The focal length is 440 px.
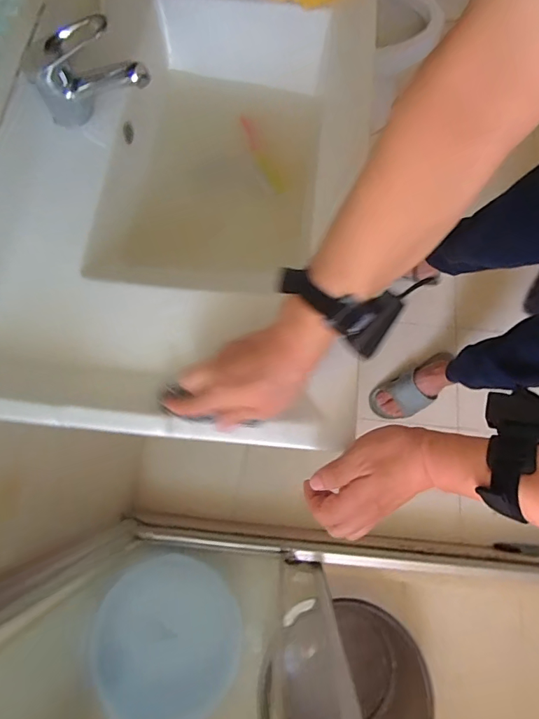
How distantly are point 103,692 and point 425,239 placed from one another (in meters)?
1.222

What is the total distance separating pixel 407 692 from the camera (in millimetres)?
1207

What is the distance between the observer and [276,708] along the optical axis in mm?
1149

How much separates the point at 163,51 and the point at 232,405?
59.9cm

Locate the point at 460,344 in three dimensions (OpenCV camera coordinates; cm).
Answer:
(59.7, -6.4, 132.7)

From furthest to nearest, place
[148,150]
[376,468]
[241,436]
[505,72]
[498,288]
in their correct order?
[498,288] > [148,150] > [241,436] > [376,468] > [505,72]

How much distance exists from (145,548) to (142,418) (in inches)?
32.07

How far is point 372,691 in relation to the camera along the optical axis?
3.866 ft

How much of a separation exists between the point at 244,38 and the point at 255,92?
8.1 centimetres

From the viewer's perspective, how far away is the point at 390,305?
0.402m

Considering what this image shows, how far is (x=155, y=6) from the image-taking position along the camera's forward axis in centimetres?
60.7

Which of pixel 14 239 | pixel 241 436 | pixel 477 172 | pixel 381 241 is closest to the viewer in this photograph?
pixel 477 172

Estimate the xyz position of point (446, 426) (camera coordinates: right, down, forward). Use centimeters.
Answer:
(51.9, 17.5, 127.9)

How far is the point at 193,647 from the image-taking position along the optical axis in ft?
4.011

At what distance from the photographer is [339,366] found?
0.484 m

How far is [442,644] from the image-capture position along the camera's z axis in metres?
1.280

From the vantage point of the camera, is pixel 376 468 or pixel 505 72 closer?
pixel 505 72

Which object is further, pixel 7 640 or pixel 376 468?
pixel 7 640

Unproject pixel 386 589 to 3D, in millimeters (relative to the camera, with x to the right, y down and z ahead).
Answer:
(302, 559, 1191)

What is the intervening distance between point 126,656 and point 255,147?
1.168 meters

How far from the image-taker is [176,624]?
1230 mm

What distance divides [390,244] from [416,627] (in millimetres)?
1257

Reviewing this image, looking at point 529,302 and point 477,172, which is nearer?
point 477,172
